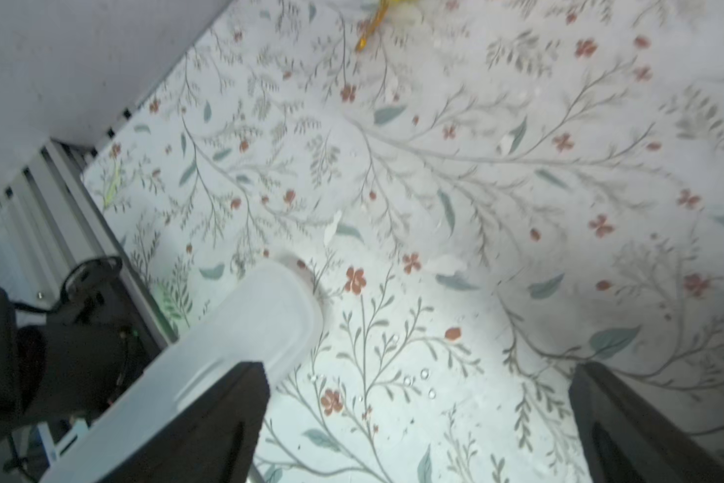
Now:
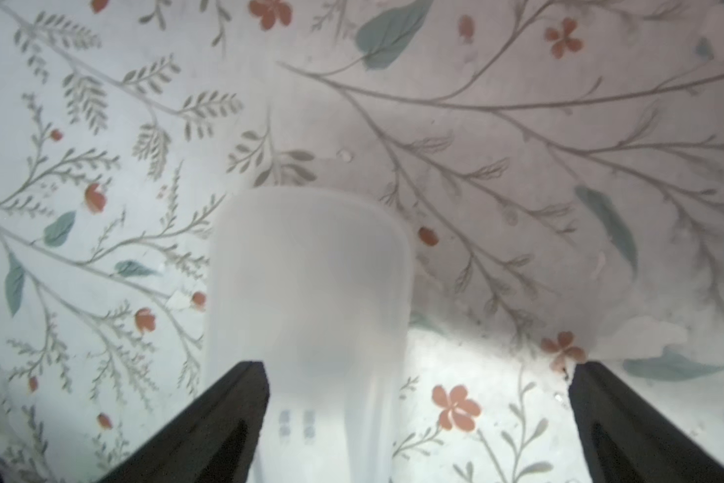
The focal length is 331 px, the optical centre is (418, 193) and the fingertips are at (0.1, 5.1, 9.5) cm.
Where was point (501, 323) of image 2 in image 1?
[389, 242]
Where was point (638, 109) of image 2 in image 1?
[469, 165]
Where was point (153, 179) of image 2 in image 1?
[272, 144]
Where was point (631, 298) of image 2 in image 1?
[447, 244]
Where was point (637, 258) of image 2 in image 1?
[454, 226]
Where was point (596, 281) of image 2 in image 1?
[435, 233]
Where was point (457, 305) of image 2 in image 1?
[373, 229]
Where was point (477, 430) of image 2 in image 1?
[361, 294]
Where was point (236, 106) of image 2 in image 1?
[319, 126]
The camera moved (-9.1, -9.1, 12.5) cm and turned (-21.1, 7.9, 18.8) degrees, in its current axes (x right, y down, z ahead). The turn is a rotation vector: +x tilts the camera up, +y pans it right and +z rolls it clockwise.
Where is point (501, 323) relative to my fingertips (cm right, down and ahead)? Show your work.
Match in image 1: (389, 242)
Lens distortion: small
With the camera's turn undone = (389, 242) rotated by (21.1, -7.9, -18.8) degrees = (340, 135)
Shift in y = 135 - 323 = -188 px
Pixels from centre = 135 - 193 = -58 px
Depth = (focal length * move down - pixels from centre * move ahead) / shift = (331 * (-9.1) - (-58) * 12.5) / (-188) = (-3012.1 - (-725)) / (-188) = -2287.1 / (-188) = 12.2 cm
Right of the camera ≈ 3.0 cm
Down from the camera ≈ 4.4 cm
Offset = (right, down, depth) - fingertips = (3.0, 4.4, 12.2) - (0.1, 5.1, 9.5) = (2.9, -0.7, 2.7) cm
Between the fingers? no
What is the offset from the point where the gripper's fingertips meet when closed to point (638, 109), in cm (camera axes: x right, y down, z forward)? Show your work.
Match in image 1: (469, 165)
Lens distortion: small
With the camera's turn undone = (469, 165) rotated by (21.1, -7.9, -18.8) degrees = (392, 26)
Shift in x = 392 - 638 = -246 px
Pixels from centre = 392 - 418 = -26 px
Depth = (focal length * move right - pixels from centre * move ahead) / shift = (331 * (-9.1) - (-26) * 12.5) / (-246) = (-3012.1 - (-325)) / (-246) = -2687.1 / (-246) = 10.9 cm
Right of the camera ≈ 7.3 cm
Down from the camera ≈ -2.6 cm
Offset = (right, down, depth) - fingertips = (7.3, -2.6, 10.9) - (0.1, 5.1, 9.5) = (7.2, -7.7, 1.4) cm
Between the fingers? no
